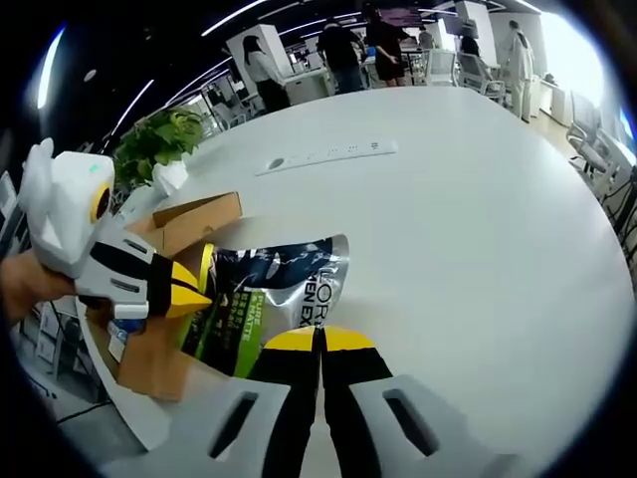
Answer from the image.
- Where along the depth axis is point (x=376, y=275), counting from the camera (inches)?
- Maybe 7.8 in.
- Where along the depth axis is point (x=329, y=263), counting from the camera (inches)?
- Maybe 5.7 in.
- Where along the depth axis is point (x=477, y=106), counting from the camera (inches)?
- Maybe 16.1 in.
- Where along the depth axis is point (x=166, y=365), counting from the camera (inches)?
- Maybe 7.2 in.
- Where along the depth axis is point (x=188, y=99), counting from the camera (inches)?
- Maybe 164.9 in.
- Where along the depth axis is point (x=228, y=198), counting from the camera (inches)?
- Maybe 10.9 in.
